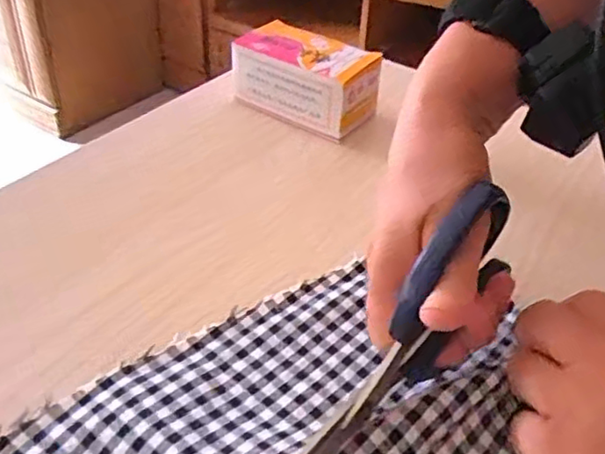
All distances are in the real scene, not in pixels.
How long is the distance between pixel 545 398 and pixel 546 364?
13 millimetres

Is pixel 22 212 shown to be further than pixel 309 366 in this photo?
Yes

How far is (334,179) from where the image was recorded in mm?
447

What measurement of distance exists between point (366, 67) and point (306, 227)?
0.454ft

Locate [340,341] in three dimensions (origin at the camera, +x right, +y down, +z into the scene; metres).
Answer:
(0.020, 0.057, 0.338)

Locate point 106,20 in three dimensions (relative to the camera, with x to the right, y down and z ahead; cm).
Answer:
(-52.4, -55.6, 165.0)

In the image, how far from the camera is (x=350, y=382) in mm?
318

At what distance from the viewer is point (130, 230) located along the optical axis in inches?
15.83

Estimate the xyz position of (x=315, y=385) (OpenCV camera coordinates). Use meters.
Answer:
(0.007, 0.074, 0.317)

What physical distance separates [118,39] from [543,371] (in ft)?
5.465

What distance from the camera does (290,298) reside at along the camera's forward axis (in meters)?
0.359

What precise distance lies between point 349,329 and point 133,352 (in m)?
0.110

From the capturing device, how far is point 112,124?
1787 mm

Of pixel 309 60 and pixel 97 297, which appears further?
pixel 309 60

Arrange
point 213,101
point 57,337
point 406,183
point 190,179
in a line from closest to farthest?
point 406,183 < point 57,337 < point 190,179 < point 213,101

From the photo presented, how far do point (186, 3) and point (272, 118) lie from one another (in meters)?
1.381

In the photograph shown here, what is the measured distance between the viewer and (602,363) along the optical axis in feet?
0.839

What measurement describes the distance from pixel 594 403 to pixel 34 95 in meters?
1.714

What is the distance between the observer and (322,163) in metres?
0.461

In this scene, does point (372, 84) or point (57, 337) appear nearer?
point (57, 337)

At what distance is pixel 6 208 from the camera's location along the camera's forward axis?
1.368 feet

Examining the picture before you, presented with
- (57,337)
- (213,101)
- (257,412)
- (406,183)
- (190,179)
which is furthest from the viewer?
(213,101)

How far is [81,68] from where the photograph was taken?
1.699 metres
